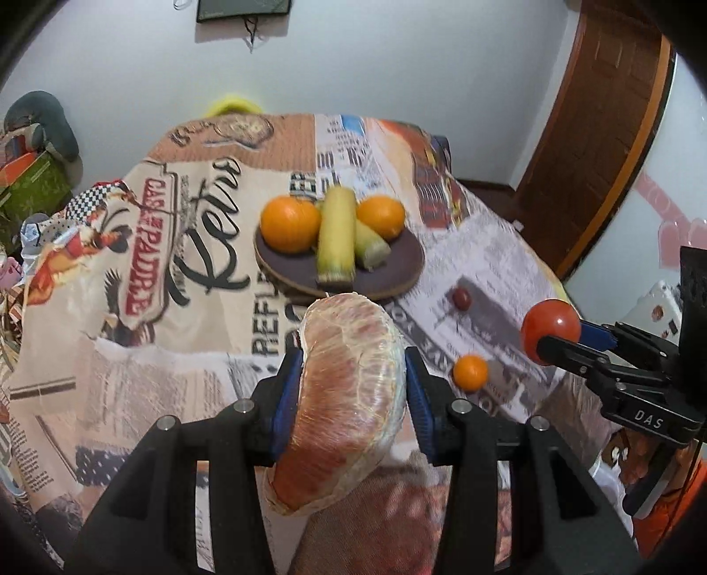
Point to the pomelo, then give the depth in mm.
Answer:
(349, 398), 92 mm

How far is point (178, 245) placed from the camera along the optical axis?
25.9 cm

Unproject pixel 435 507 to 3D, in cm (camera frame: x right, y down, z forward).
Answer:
(5.8, 15.8, 13.8)

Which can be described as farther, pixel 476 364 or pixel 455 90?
pixel 455 90

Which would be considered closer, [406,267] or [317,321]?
[317,321]

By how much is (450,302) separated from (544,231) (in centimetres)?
203.7

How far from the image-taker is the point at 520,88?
124.2 cm

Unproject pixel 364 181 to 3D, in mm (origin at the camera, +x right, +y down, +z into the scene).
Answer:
(18, -176, 440)

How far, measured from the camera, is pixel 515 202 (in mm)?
1918

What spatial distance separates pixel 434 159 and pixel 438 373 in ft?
1.647

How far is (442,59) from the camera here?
104.2cm

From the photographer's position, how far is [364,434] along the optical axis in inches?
3.21

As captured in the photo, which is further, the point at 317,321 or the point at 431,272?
the point at 431,272

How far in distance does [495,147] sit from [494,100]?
404 mm

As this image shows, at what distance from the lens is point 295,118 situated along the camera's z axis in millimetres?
542

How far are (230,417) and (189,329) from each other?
0.612 ft

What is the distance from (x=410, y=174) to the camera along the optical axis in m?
0.463

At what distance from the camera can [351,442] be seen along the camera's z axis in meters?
0.080
